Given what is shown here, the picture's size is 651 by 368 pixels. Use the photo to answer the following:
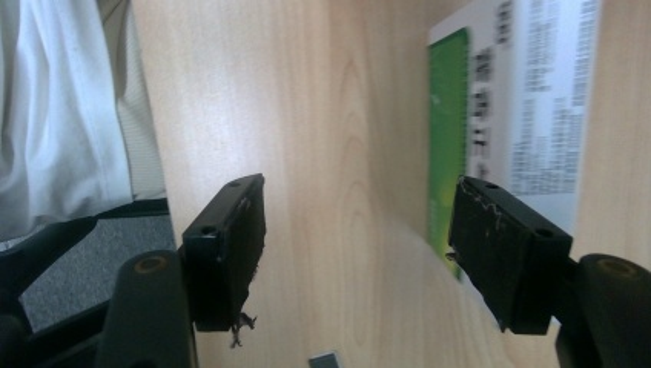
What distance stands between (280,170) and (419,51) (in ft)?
0.378

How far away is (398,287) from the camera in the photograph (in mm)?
242

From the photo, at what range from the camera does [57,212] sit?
27.3 cm

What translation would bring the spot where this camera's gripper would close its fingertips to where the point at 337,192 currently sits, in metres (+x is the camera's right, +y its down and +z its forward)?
(-0.001, -0.001, 0.112)

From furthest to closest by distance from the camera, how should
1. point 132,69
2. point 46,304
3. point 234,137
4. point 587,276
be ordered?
point 46,304
point 132,69
point 234,137
point 587,276

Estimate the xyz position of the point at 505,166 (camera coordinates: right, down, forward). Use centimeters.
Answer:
(7.2, -0.7, 13.2)

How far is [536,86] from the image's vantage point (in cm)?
12.2

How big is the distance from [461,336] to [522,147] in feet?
0.603

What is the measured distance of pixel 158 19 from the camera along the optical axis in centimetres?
19.7

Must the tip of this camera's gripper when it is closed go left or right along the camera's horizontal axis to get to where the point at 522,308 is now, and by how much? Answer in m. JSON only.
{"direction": "right", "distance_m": 0.035}

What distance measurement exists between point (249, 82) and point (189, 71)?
37mm

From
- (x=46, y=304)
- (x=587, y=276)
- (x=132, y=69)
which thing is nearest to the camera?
(x=587, y=276)

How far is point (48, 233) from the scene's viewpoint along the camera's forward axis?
0.400 m

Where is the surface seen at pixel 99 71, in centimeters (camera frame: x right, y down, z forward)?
(-15.5, -7.7, 22.7)

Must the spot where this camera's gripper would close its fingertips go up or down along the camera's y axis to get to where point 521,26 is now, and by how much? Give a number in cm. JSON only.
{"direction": "up", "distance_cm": 6.3}

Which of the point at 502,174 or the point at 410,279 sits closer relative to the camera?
the point at 502,174

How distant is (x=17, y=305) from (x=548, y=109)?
354 millimetres

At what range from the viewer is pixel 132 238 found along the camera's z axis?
0.865m

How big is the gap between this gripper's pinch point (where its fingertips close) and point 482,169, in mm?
74

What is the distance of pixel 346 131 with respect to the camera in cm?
21.5

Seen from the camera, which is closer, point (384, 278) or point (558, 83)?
point (558, 83)

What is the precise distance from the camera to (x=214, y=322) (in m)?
0.075

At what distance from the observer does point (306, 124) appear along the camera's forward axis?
0.213 m

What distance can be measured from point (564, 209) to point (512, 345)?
179mm

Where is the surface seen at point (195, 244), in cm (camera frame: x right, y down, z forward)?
(-2.7, 1.3, 6.8)

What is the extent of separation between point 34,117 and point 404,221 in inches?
10.51
